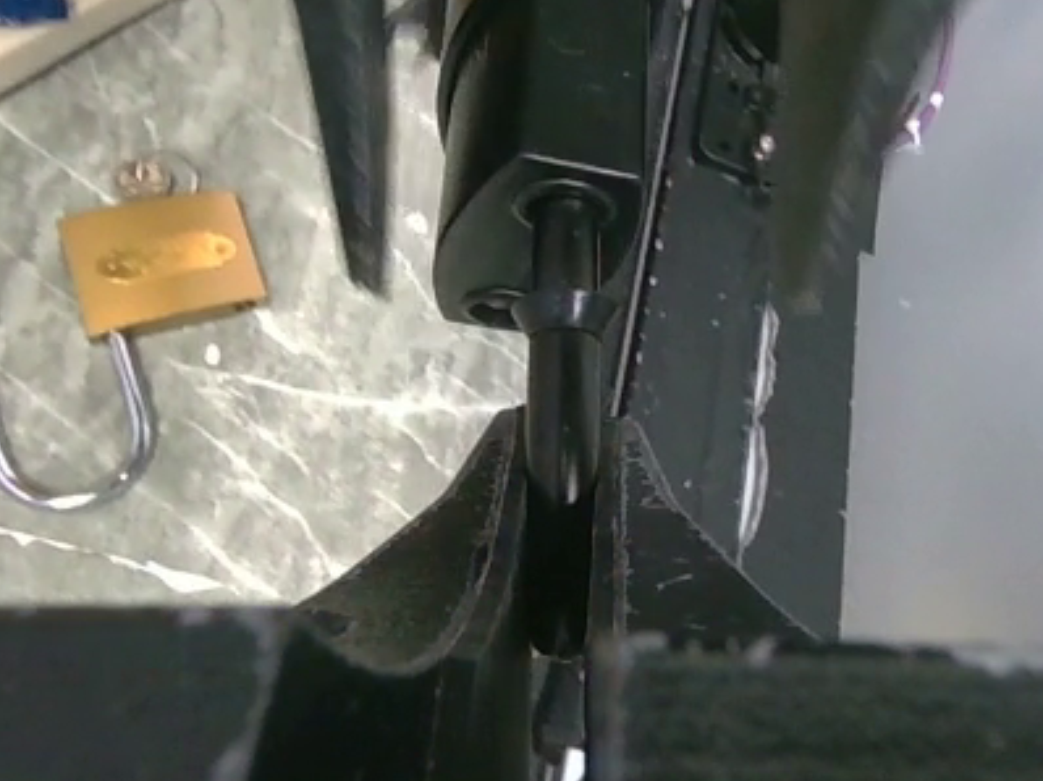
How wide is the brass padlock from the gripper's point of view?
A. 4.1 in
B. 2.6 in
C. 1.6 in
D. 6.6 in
B
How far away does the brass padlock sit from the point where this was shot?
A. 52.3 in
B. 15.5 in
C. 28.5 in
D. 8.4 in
B
